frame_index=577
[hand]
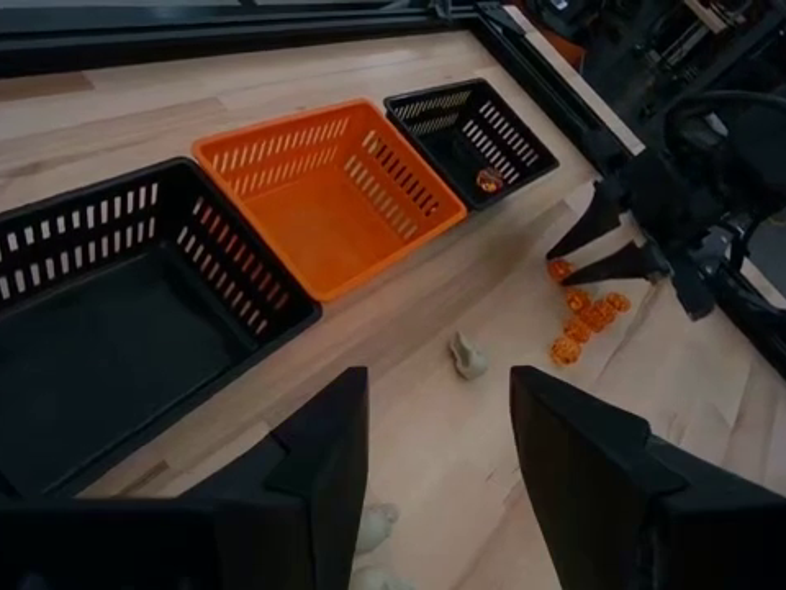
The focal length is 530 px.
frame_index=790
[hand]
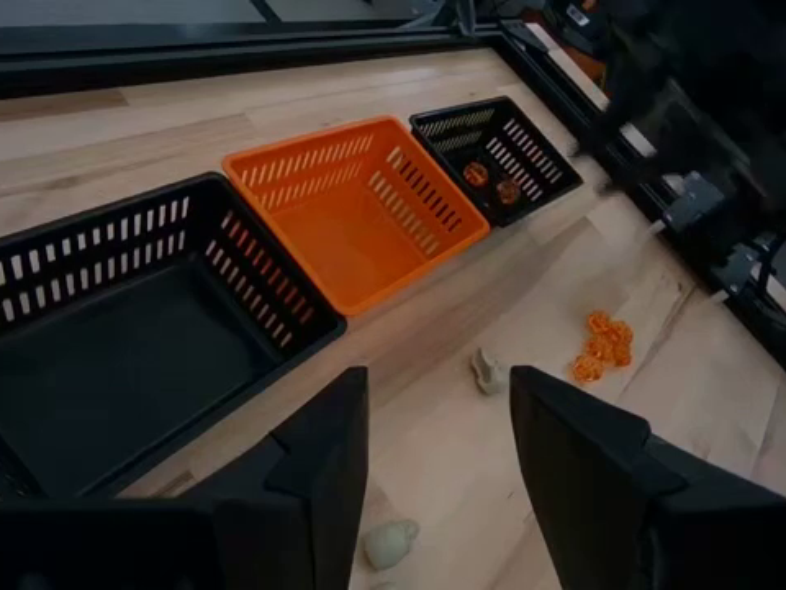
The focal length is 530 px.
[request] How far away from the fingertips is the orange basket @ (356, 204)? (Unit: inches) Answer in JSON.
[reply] {"value_in": 12.3}
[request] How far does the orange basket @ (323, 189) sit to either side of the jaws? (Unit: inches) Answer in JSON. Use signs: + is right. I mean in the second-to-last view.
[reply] {"right_in": -2.7}
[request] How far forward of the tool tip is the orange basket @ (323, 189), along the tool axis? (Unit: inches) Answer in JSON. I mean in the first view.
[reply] {"value_in": 11.9}
